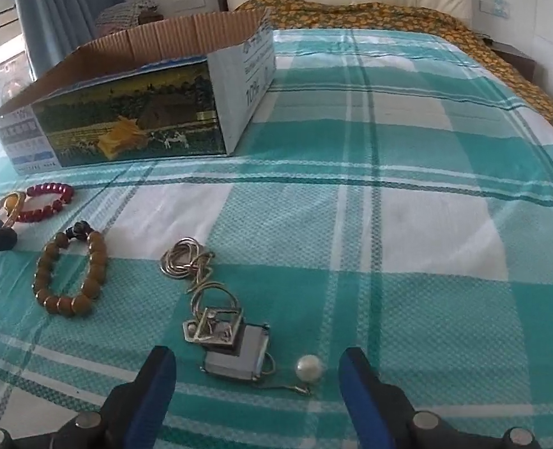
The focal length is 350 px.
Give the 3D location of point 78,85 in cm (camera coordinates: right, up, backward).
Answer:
(-15.9, 12.0, -23.5)

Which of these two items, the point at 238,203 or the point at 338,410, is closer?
the point at 338,410

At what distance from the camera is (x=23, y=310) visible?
0.171 m

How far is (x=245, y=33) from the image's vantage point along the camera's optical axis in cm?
37.1

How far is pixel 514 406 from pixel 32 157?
0.436m

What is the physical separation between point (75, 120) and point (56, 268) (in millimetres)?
142

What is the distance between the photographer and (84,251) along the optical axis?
0.674 feet

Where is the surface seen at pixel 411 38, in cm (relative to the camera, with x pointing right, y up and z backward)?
(27.0, 37.5, -57.9)

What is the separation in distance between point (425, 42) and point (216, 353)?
665mm

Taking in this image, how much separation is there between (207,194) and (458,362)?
18.6cm

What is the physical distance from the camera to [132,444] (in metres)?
0.063

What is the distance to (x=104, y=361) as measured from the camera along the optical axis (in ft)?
0.469

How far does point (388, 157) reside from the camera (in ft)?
0.820

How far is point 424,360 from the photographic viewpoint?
131mm

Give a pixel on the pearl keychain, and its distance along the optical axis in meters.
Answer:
(229, 338), 0.134 meters

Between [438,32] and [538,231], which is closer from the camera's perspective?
[538,231]

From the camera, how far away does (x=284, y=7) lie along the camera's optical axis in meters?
1.830

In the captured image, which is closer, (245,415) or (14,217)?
(245,415)
